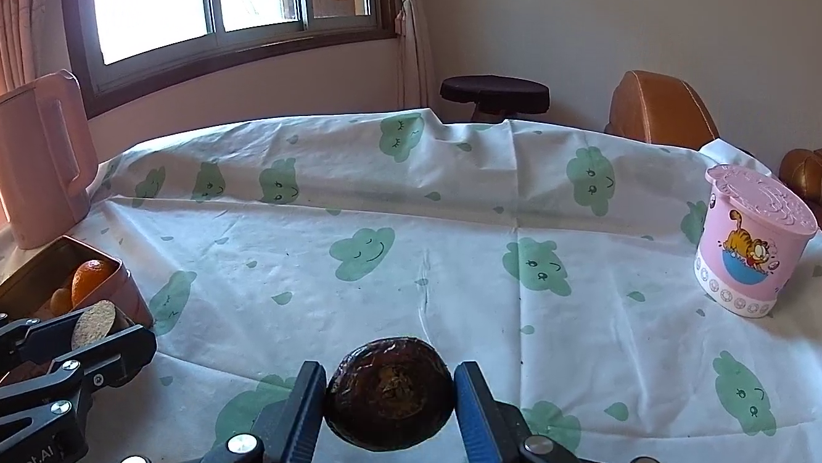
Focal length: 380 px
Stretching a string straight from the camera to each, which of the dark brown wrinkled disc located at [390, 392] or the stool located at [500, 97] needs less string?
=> the dark brown wrinkled disc
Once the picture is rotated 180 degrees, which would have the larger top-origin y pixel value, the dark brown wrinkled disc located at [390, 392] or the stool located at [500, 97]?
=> the stool
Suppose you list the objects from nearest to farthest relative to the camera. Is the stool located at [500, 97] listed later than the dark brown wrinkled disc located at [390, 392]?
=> yes
